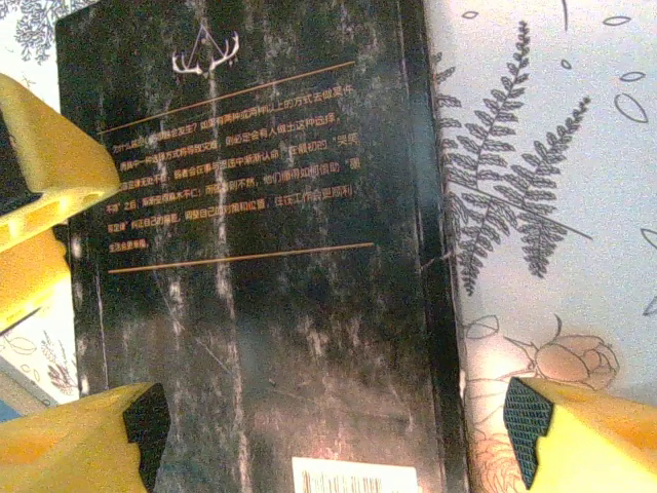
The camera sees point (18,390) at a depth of 194mm.
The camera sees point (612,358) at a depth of 103mm.
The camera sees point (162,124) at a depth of 139mm.
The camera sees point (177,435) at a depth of 138mm.
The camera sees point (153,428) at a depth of 87mm.
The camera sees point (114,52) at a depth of 148mm.
